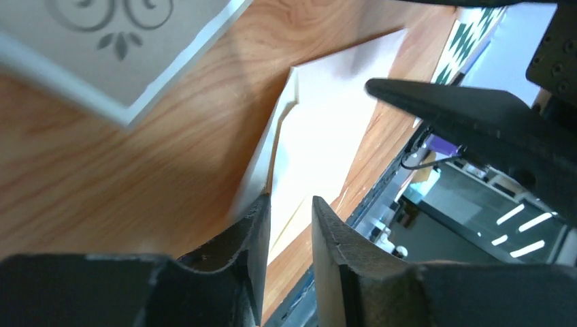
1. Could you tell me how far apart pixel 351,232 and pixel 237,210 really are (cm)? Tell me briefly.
Straight-line distance, pixel 351,232 to pixel 237,210: 6.2 cm.
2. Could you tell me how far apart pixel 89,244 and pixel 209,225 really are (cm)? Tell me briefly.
Straight-line distance, pixel 89,244 to pixel 209,225: 5.2 cm.
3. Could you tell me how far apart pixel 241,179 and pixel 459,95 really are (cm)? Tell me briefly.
Straight-line distance, pixel 241,179 to pixel 459,95: 11.1 cm.
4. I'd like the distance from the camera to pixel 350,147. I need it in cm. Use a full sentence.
Pixel 350,147 has a depth from the camera of 23.3 cm.
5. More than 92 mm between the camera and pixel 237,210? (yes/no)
Yes
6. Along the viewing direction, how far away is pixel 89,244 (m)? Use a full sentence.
From where the picture was taken, pixel 89,244 is about 0.083 m away.
